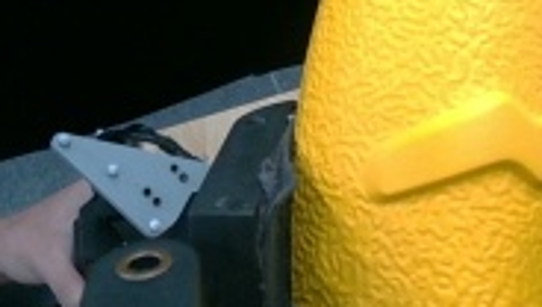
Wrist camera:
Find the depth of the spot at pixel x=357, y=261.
7.8cm.
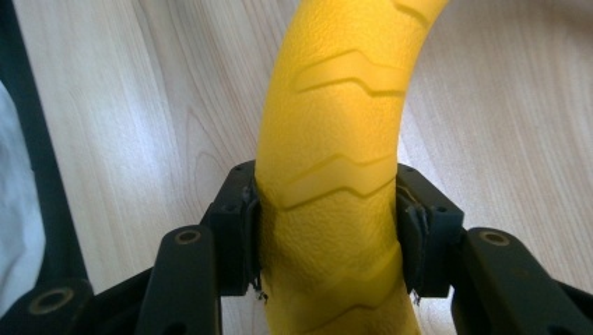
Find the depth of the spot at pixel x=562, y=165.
17.6cm.
